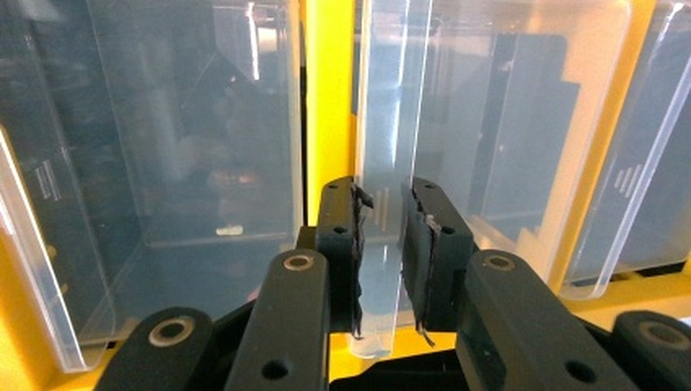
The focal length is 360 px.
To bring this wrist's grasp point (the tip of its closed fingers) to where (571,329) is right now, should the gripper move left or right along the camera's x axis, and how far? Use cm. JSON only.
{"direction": "right", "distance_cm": 2.6}

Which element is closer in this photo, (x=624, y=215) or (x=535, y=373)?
(x=535, y=373)

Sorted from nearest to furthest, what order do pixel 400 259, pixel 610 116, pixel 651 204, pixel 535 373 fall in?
1. pixel 535 373
2. pixel 400 259
3. pixel 610 116
4. pixel 651 204

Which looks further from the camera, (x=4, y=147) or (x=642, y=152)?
(x=642, y=152)

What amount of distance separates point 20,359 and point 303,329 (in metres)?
0.100

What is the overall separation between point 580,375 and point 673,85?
117 millimetres

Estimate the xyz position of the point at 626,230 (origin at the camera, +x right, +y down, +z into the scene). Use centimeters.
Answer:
(10.9, 1.3, 13.7)

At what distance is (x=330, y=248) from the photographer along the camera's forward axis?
0.076 meters

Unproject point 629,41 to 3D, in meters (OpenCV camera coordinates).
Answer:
(0.090, -0.049, 0.111)

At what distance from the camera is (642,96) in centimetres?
11.8

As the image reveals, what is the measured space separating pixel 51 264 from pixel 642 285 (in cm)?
23.0

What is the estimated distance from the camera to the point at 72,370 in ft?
0.357

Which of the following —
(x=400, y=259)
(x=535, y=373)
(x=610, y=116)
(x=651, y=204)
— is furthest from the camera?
(x=651, y=204)

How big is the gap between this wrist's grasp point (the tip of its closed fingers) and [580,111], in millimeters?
84

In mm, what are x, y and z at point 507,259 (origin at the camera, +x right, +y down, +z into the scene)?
(34, 13, 74)

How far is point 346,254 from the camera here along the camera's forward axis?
76mm

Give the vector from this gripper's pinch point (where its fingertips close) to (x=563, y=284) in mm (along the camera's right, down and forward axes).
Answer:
(81, 29, 33)

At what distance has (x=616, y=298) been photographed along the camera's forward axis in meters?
0.153

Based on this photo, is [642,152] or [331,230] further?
[642,152]

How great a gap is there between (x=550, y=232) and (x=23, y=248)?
6.89 inches

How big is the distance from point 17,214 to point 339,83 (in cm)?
8.9

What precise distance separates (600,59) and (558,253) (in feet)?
0.240

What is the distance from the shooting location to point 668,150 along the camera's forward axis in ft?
0.457

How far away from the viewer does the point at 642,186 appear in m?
0.129

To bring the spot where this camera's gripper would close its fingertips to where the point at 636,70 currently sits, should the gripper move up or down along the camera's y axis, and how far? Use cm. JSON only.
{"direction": "up", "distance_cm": 4.9}

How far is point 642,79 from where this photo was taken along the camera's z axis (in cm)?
11.6

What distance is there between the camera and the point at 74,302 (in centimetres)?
10.7
